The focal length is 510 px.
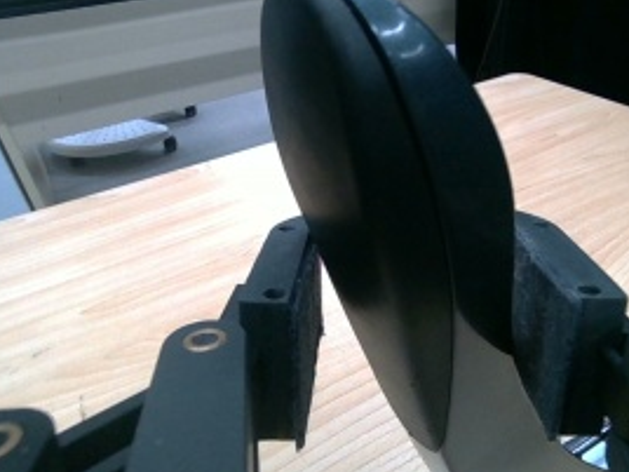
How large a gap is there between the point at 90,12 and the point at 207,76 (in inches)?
13.52

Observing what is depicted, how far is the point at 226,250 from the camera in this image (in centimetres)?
43.4

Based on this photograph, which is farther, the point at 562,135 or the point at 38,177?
the point at 38,177

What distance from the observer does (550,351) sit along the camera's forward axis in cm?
7.2

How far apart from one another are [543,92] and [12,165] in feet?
4.241

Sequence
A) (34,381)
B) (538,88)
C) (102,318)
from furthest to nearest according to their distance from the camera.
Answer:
(538,88), (102,318), (34,381)

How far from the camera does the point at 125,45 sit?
1.366m

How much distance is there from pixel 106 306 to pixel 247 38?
1.288m

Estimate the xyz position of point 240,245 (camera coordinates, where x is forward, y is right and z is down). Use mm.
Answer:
(438, -61, 8)

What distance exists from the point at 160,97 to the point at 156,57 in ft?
0.379

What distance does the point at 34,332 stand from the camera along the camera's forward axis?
377 mm

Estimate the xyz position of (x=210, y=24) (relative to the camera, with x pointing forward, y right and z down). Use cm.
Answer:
(144.2, -29.0, -59.3)

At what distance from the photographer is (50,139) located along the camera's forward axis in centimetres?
139.8

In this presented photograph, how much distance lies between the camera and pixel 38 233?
1.590 ft

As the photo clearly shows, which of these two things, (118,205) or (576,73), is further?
(576,73)

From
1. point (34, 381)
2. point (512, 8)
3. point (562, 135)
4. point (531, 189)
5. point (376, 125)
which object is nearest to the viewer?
point (376, 125)

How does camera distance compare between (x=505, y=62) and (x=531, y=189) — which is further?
(x=505, y=62)

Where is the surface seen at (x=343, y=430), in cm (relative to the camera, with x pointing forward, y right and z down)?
(28.5, 1.7, 10.8)

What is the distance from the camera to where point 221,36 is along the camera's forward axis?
4.837 ft

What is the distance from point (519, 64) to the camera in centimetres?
148.5

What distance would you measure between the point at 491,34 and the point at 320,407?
140.2 cm

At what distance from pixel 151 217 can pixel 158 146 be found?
161.6 cm

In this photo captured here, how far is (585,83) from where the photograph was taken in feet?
4.610
